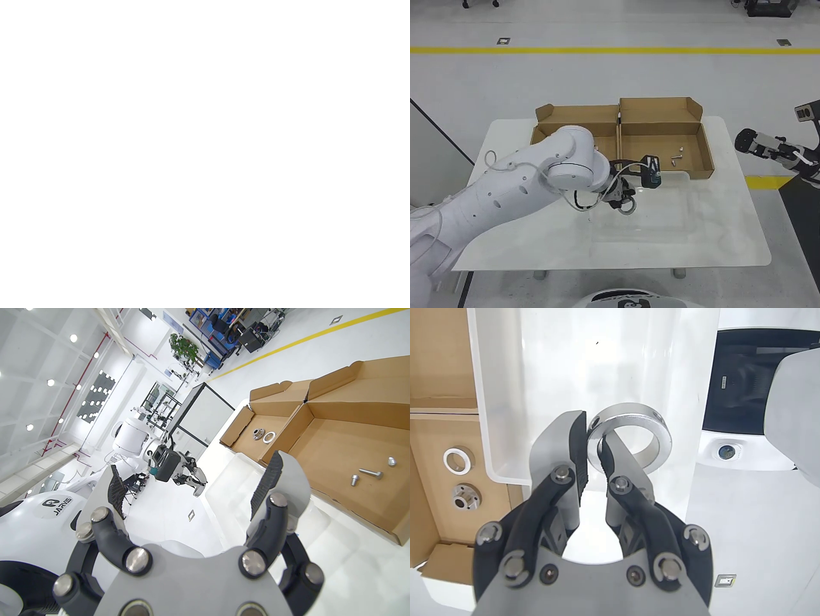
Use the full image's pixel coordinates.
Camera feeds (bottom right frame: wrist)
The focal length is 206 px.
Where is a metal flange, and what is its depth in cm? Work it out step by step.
Location: (464, 497)
Edges: (452, 497), (480, 497)
Span in the image = 480 - 452 = 28 px
True span ≈ 4.8 cm
Distance from the camera = focal length * true span / span in the image = 206 * 4.8 / 28 = 35.3 cm
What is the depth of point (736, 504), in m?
1.07
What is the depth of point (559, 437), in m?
0.10
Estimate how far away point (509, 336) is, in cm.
27.7
